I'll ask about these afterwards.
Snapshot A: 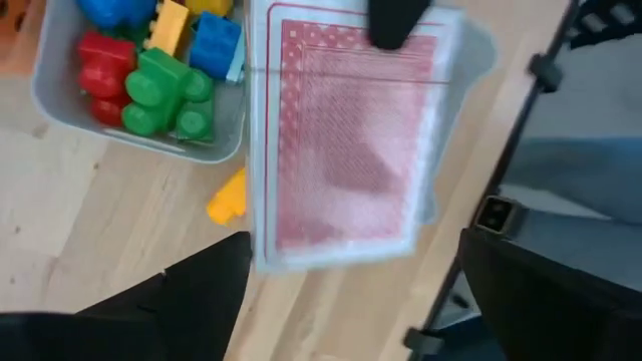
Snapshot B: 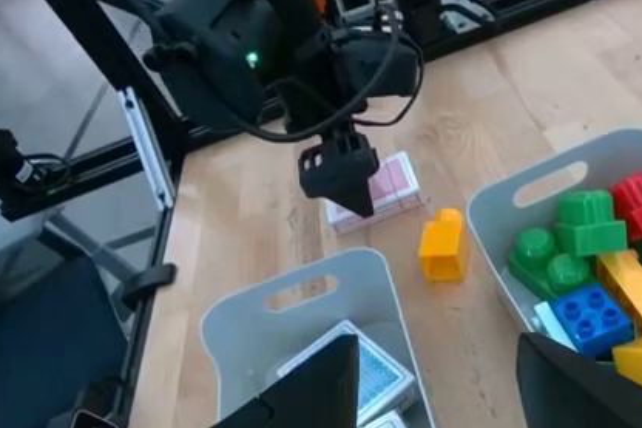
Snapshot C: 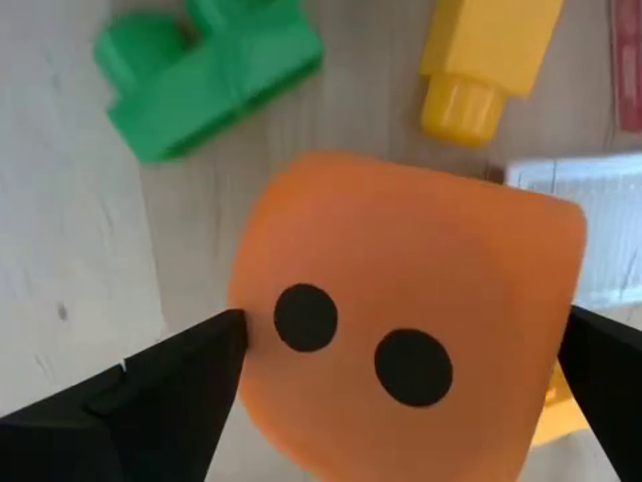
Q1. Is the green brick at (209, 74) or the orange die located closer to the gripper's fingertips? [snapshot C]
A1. the orange die

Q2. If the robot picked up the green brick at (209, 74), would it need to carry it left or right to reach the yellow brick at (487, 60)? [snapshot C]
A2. right

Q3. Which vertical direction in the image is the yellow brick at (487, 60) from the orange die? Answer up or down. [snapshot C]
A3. up

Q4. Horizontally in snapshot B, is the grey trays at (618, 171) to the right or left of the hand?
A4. right

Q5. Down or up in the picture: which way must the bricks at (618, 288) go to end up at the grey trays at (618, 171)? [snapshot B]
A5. up

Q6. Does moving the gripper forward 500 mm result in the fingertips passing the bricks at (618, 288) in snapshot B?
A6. yes

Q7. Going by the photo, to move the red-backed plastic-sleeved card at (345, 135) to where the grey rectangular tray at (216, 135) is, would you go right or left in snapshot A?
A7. left

